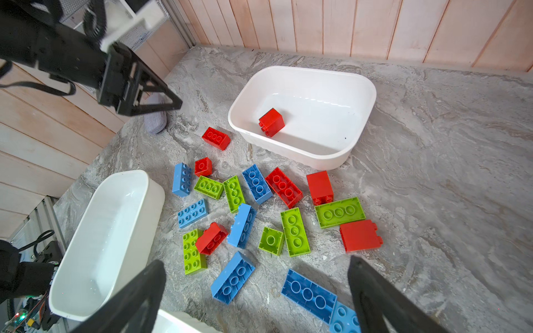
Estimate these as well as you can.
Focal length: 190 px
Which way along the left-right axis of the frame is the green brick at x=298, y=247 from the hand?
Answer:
Right
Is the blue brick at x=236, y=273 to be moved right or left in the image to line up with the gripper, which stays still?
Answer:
Right
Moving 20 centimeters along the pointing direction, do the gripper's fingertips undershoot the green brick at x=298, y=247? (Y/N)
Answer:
N
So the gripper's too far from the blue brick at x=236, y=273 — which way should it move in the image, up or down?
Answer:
Down
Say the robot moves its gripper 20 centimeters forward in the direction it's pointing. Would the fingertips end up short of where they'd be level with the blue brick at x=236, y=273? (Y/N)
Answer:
N
